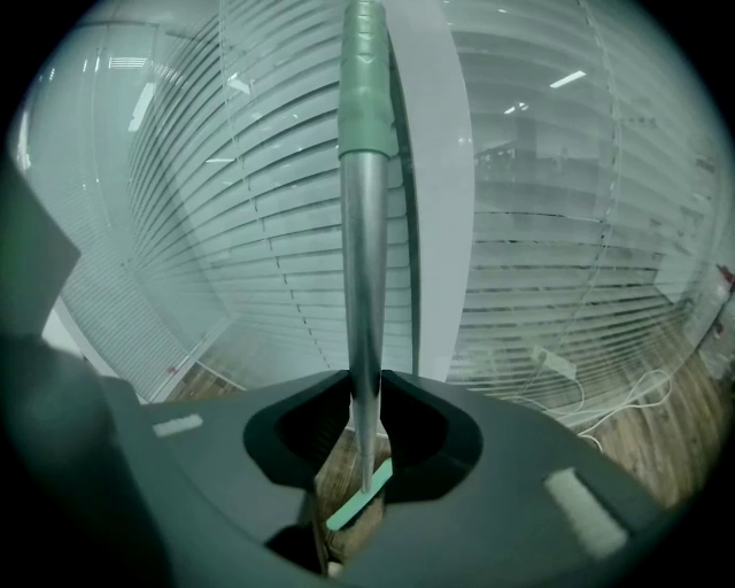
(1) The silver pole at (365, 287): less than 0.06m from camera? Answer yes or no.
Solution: no
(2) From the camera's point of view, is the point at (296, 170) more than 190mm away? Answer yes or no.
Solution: no
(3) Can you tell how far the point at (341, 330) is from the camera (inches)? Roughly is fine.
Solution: 9in
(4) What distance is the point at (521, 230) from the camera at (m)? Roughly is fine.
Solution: 0.11m
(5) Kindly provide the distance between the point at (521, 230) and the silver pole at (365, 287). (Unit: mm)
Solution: 137mm
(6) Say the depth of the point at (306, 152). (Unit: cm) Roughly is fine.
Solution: 12cm
